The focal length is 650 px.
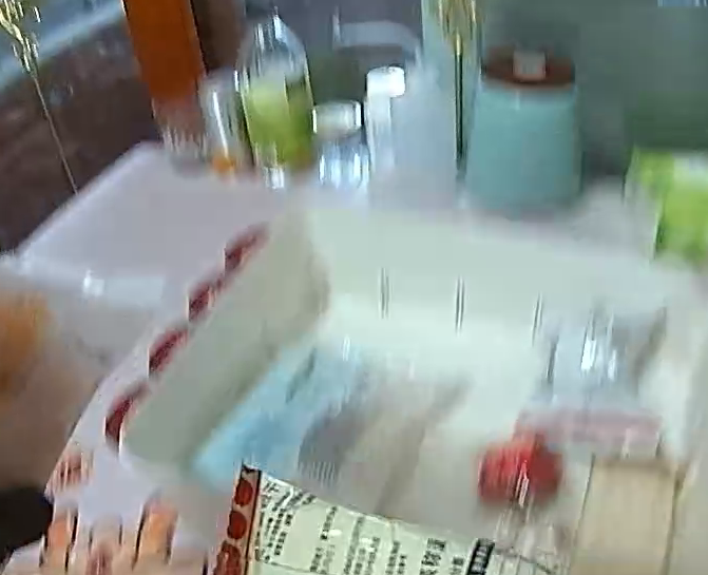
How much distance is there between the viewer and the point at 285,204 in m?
0.66

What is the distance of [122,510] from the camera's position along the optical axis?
0.39m

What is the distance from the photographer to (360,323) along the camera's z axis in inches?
19.60

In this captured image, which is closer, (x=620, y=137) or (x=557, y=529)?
(x=557, y=529)

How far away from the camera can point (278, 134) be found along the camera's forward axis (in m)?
0.66

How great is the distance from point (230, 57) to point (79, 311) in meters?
0.65

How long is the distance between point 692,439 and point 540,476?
0.11m

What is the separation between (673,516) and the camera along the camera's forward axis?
0.32m

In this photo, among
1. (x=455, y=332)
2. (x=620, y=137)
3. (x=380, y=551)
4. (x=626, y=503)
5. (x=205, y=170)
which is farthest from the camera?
(x=205, y=170)

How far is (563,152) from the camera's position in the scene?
0.56 meters

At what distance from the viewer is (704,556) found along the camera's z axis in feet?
0.86

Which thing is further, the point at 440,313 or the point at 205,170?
the point at 205,170

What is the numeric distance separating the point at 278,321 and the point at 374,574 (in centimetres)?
37.1

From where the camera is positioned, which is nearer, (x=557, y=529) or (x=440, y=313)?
(x=557, y=529)

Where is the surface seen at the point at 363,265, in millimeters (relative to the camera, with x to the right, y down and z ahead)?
(7, -17, 490)

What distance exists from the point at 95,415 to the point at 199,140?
0.37 metres

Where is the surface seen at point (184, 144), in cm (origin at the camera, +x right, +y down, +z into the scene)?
(-19.7, -17.3, 72.7)

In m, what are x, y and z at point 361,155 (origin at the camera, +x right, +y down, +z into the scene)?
(0.007, -0.140, 0.673)

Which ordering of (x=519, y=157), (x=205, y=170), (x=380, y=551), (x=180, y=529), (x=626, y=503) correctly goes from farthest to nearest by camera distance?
(x=205, y=170)
(x=519, y=157)
(x=180, y=529)
(x=626, y=503)
(x=380, y=551)

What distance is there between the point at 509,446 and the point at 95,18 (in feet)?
2.56

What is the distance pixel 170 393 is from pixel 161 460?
0.129 ft

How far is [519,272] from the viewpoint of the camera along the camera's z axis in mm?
440

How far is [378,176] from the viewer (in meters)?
0.67
